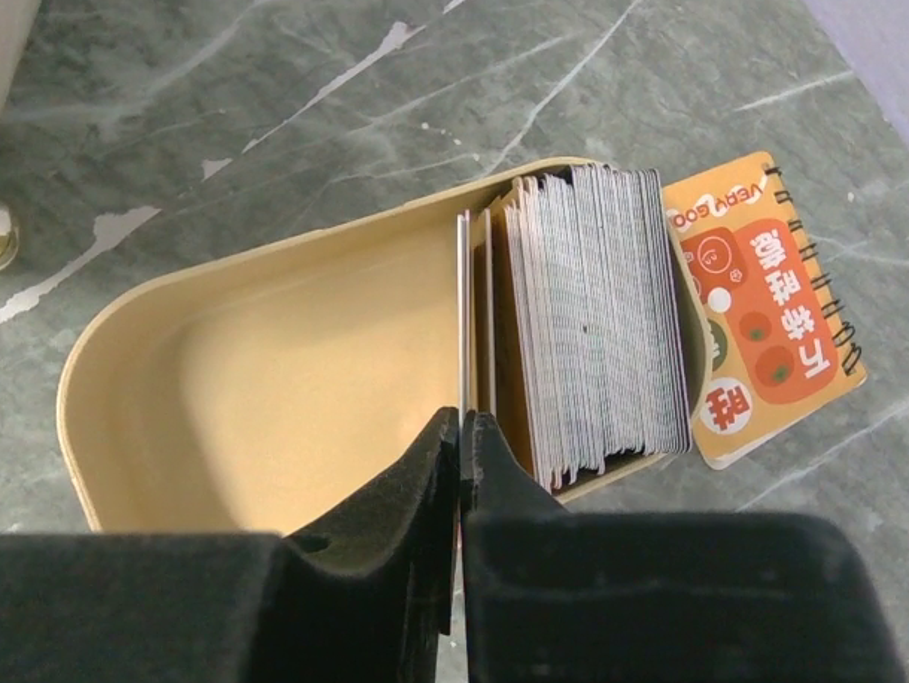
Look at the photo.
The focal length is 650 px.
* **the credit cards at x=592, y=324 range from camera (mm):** 188
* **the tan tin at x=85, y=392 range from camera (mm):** 188
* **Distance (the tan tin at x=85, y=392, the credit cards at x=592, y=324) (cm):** 15.0
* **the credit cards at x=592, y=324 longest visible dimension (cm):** 8.4
